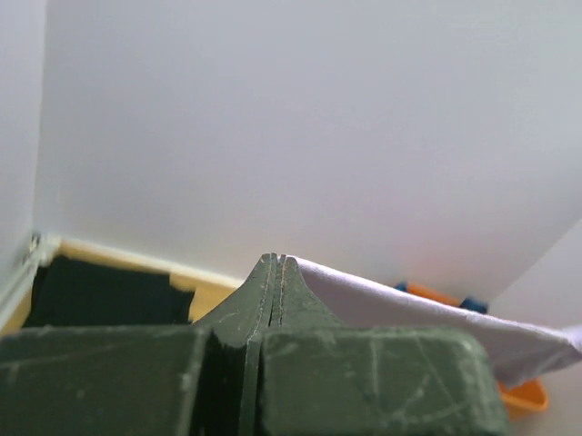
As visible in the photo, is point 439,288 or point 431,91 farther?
point 439,288

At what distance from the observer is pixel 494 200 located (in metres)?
0.834

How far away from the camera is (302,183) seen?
0.755 meters

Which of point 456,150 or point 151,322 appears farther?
point 456,150

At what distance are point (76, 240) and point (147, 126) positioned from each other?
32.4 cm

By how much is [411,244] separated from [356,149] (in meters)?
0.310

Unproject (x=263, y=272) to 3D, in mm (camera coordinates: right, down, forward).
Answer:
(-10, 16, 119)

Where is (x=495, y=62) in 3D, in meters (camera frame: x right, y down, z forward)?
(0.372, -0.297, 0.650)

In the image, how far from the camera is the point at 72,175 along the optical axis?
0.691m

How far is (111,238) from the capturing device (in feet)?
2.572

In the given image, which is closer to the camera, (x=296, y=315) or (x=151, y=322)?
(x=296, y=315)

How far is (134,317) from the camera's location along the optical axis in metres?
0.666

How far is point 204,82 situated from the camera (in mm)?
619

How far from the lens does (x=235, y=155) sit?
0.704 metres

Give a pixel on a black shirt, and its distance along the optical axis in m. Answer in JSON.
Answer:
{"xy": [101, 292], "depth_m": 0.676}

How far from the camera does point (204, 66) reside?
604 millimetres

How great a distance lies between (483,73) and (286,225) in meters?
0.493

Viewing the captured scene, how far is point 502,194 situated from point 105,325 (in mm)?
884
